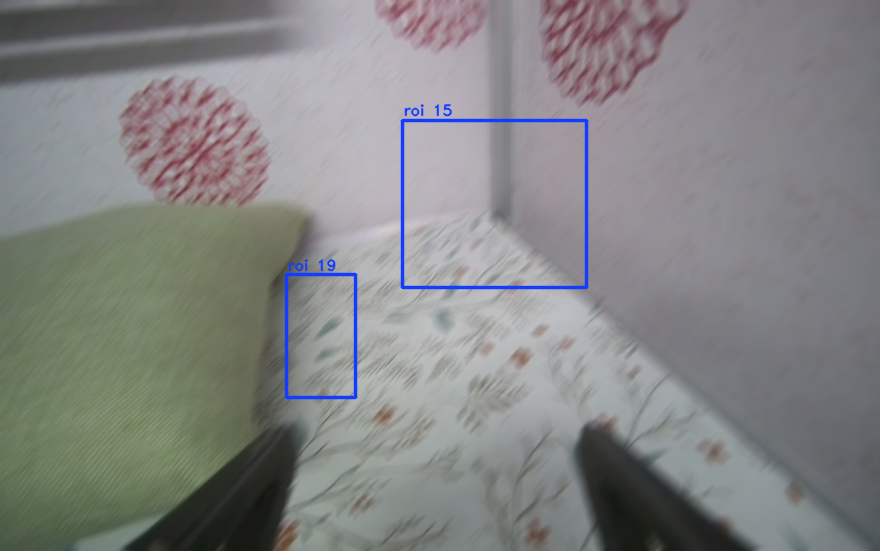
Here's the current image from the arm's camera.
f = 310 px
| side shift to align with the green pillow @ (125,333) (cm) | 19.6 to the left |
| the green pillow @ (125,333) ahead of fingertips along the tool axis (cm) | 9.1 |
